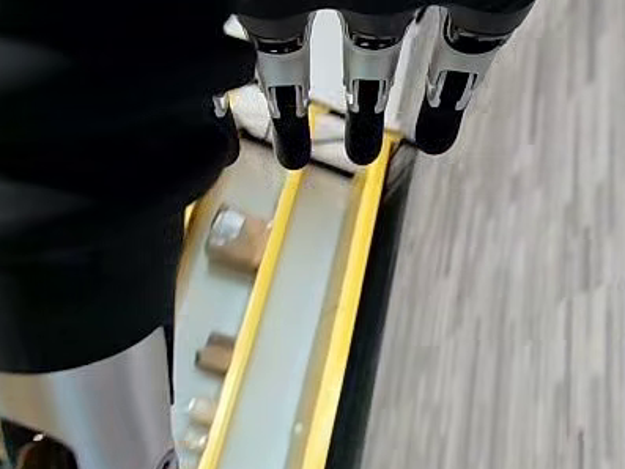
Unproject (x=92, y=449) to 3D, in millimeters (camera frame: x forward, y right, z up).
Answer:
(79, -34, -33)

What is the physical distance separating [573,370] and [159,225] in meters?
0.832

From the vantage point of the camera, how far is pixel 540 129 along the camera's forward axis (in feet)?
3.380

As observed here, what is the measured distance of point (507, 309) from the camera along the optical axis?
0.963 metres

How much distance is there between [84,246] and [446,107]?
120 mm

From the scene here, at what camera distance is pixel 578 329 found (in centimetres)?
76.3

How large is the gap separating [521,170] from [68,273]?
1115mm

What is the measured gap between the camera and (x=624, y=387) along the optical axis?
65.2cm

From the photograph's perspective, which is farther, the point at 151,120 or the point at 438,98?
the point at 438,98

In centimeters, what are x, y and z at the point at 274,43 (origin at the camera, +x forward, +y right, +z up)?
(14.0, -1.0, 5.3)

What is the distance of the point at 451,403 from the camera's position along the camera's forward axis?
106.7 centimetres

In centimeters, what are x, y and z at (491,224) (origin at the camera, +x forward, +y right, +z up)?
(110.9, 40.9, 2.3)

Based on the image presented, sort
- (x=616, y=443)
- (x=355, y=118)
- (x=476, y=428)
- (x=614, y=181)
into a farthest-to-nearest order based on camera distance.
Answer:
(x=476, y=428) > (x=614, y=181) > (x=616, y=443) > (x=355, y=118)

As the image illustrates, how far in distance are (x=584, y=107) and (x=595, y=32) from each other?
6.39 inches

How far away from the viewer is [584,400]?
71.1 cm

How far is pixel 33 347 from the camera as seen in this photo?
0.220ft

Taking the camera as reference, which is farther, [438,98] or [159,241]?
[438,98]

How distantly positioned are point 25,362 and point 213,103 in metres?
0.043

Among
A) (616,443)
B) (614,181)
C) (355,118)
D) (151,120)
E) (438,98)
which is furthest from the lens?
(614,181)

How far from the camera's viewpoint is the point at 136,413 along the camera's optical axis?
8.0 cm

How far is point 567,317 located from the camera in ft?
2.613

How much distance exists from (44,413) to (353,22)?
0.114 metres

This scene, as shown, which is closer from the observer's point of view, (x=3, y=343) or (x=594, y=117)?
(x=3, y=343)
